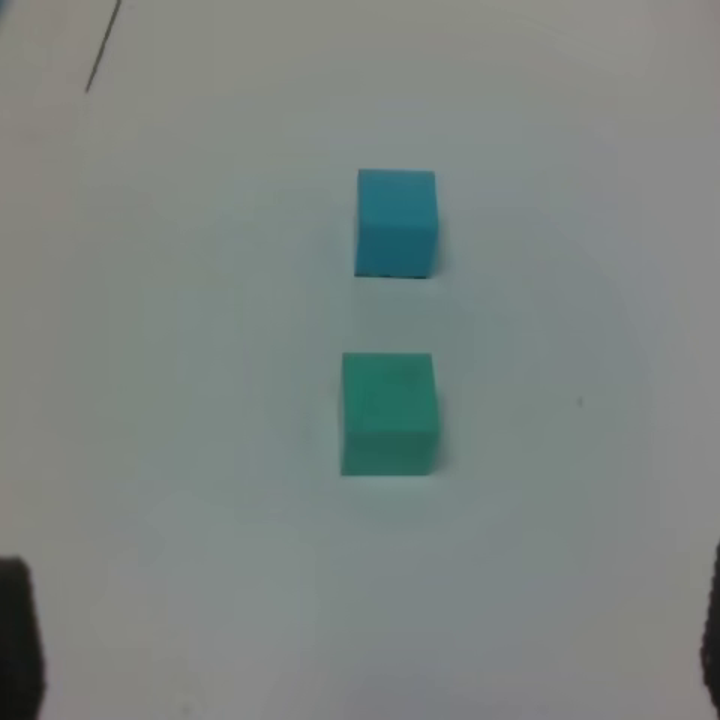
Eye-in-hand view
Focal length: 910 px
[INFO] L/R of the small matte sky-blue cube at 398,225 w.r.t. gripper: right
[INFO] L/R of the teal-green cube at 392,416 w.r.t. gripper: right
